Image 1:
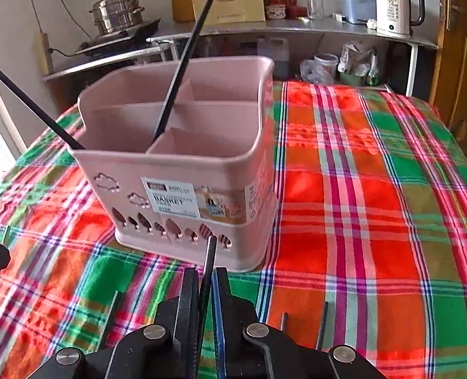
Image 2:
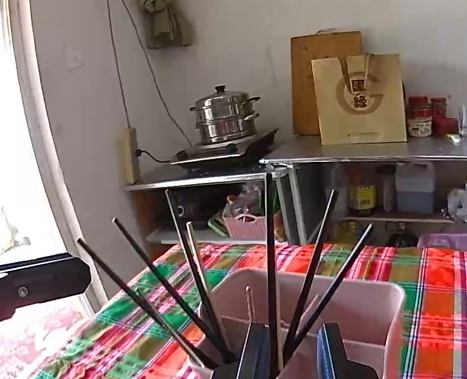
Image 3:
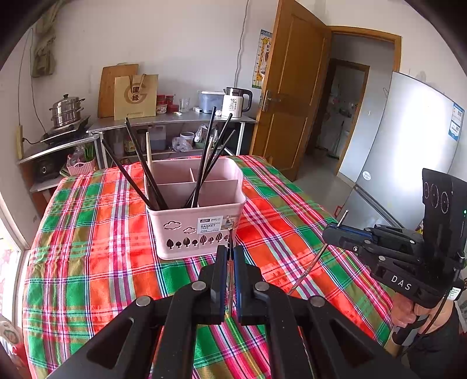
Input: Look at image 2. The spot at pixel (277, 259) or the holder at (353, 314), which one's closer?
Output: The holder at (353, 314)
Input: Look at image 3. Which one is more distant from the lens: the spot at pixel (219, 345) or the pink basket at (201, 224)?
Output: The pink basket at (201, 224)
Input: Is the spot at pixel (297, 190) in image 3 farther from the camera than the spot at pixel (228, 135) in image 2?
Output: Nope
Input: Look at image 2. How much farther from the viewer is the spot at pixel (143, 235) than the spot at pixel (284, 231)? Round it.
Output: 0.33 m
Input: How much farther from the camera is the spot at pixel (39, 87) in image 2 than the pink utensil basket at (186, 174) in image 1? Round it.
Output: 1.05 m
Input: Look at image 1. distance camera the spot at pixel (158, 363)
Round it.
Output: 0.06 m
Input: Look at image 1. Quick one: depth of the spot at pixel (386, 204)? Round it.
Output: 0.25 m
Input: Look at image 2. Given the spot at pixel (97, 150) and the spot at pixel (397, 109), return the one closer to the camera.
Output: The spot at pixel (397, 109)
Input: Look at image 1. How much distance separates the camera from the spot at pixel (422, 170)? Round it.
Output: 0.29 m
